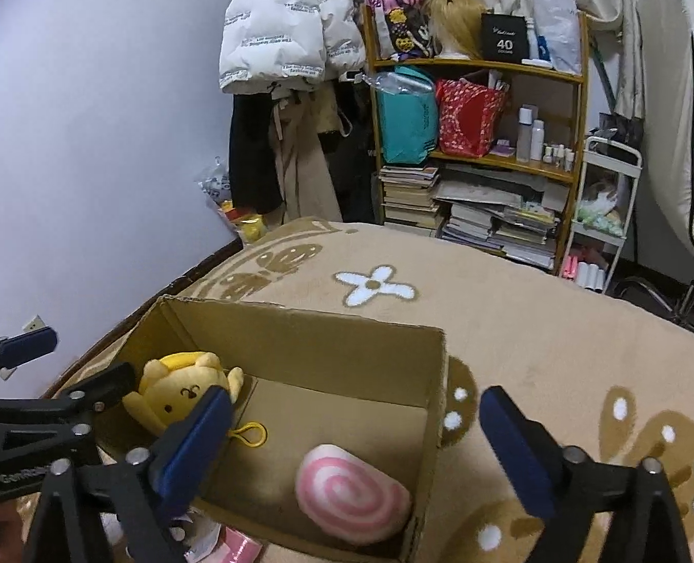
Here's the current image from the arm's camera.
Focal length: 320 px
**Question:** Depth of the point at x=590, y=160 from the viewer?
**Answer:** I'd estimate 65.8 centimeters.

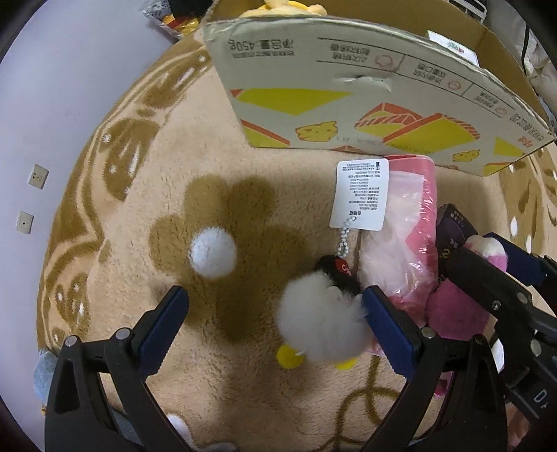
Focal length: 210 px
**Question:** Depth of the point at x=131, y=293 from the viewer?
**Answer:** I'd estimate 13.9 centimeters.

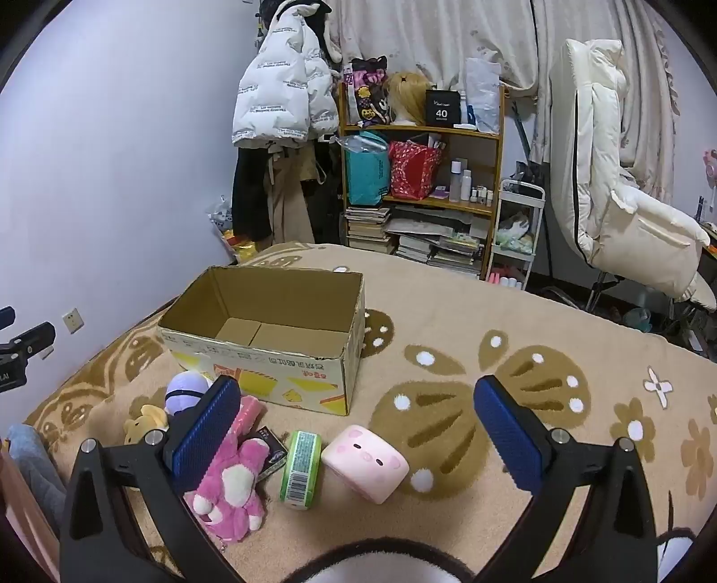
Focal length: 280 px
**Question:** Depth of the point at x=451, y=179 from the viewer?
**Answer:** I'd estimate 108.1 centimeters.

